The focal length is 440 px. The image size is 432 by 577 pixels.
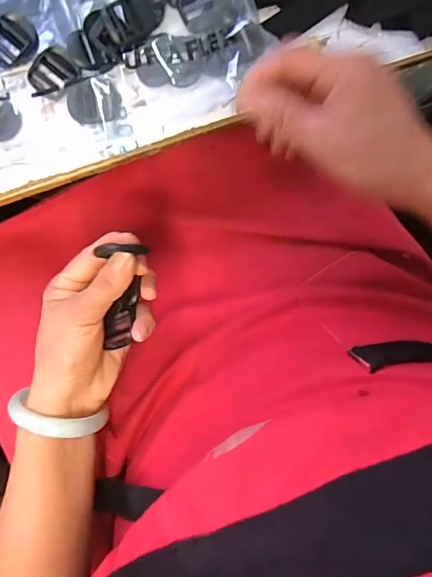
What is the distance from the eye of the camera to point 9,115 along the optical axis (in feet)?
1.065

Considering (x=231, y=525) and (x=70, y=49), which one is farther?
(x=70, y=49)

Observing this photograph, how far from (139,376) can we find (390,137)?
0.273 m

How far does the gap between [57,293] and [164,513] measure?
160 millimetres

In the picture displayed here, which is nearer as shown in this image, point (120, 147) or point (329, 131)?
point (329, 131)

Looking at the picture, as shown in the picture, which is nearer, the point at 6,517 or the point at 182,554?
the point at 182,554

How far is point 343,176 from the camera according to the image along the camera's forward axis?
0.260 metres

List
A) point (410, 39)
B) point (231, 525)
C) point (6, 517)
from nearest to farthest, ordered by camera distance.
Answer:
point (231, 525)
point (6, 517)
point (410, 39)

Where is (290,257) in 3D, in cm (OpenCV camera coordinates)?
(7.3, -3.2, 43.7)

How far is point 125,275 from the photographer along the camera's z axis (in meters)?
0.299

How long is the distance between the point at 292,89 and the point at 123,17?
0.521 feet

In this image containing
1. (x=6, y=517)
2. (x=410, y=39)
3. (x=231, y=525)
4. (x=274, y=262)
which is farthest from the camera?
(x=274, y=262)

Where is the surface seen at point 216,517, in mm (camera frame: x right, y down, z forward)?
(0, 117, 240)

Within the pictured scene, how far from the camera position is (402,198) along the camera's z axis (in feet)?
0.849

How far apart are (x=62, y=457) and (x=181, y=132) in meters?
0.255

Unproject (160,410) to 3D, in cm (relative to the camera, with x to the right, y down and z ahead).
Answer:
(-4.6, 9.6, 36.2)

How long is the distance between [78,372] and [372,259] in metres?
0.263

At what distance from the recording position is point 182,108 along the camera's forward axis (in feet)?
1.114

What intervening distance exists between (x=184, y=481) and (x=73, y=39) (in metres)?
0.313

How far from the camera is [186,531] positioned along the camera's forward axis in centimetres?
24.5

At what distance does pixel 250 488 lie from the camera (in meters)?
0.236

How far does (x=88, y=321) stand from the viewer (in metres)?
0.299

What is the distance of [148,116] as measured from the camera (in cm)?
33.8
